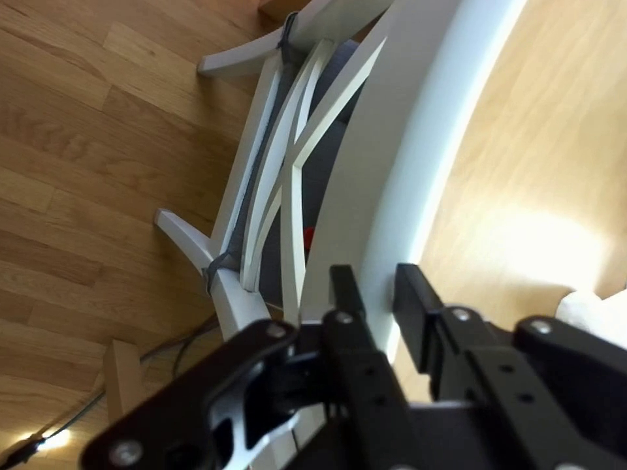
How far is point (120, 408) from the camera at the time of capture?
2.683ft

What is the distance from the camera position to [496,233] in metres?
0.443

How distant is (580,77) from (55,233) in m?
0.934

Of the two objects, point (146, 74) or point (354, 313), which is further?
point (146, 74)

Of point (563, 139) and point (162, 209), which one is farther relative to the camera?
point (162, 209)

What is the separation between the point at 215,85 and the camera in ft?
3.406

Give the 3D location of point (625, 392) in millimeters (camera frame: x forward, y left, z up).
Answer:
(103, -65, -33)

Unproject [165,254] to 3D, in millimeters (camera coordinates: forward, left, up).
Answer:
(1071, 336, -45)

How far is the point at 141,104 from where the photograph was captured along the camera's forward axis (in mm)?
978

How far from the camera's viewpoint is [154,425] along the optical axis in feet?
0.285

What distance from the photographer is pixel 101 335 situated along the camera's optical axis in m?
1.046

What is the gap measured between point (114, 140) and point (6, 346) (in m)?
0.485

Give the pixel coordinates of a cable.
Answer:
[91,405]

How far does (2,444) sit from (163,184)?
0.663 meters

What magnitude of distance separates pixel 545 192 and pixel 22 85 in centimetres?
90.2

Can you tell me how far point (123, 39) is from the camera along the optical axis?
937mm

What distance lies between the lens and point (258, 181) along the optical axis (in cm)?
58.7

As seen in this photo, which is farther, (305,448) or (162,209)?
(162,209)
